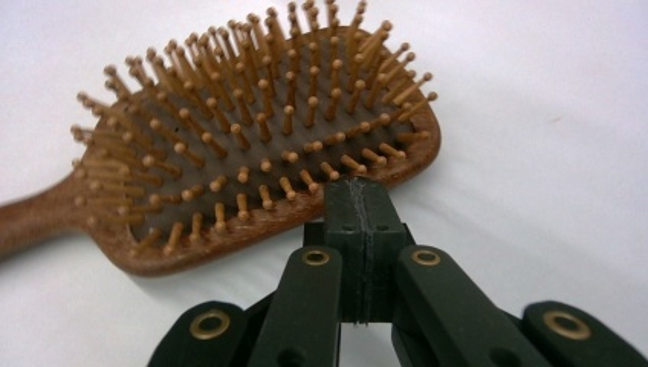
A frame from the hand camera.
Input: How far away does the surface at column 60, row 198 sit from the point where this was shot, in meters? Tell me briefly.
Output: Looking through the camera, the surface at column 60, row 198 is about 0.115 m away.
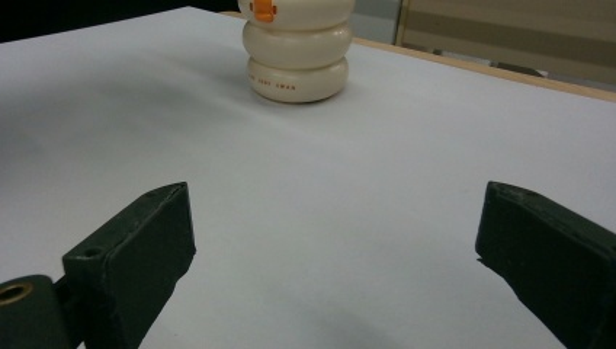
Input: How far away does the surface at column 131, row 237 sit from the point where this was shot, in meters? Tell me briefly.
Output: Looking through the camera, the surface at column 131, row 237 is about 0.064 m away.
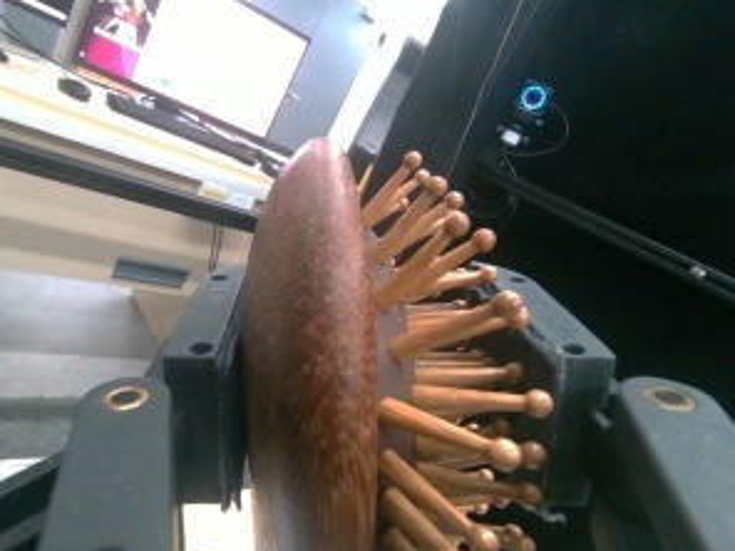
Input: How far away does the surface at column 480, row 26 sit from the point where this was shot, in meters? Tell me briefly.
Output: Looking through the camera, the surface at column 480, row 26 is about 1.248 m away.
